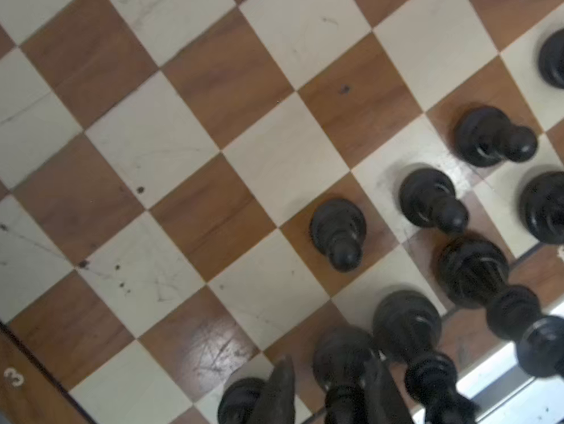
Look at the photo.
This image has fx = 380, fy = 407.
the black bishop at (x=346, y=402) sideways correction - Right 0.4cm.
